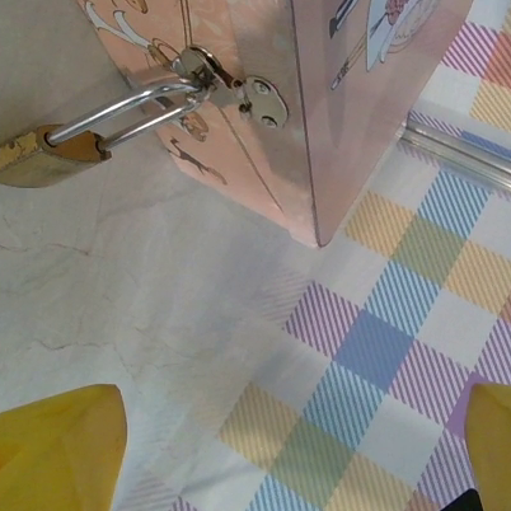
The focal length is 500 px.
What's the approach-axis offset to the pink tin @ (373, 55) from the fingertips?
11.1 centimeters

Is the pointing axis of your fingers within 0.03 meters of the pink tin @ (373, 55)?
no

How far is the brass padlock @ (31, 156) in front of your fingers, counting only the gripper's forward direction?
7.2 centimeters

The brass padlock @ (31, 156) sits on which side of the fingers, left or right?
left

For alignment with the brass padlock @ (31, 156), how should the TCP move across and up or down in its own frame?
left by 7.7 centimeters and up by 2.5 centimeters

